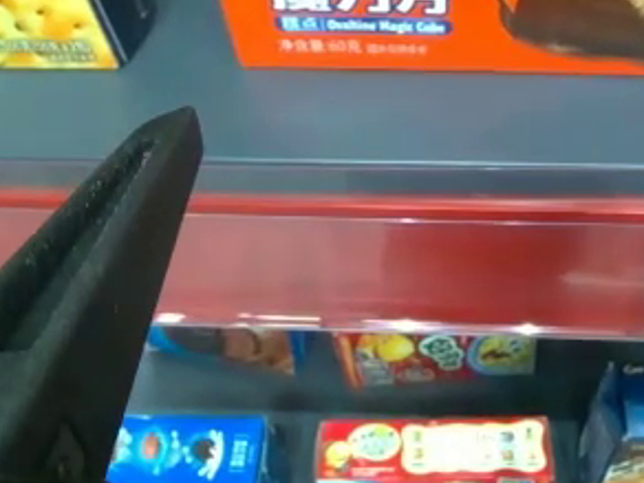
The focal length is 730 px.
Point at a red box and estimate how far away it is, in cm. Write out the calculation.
Location: (455, 468)
Endpoints: (316, 472), (552, 468)
Size in the image = √((552 − 316)² + (472 − 468)²) = 236 px
Physical size ≈ 14.7 cm
Depth = focal length × physical size / size in the image = 730 × 14.7 / 236 = 45.5 cm
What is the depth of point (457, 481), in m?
0.452
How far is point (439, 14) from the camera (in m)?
0.224
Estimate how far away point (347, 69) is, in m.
0.246
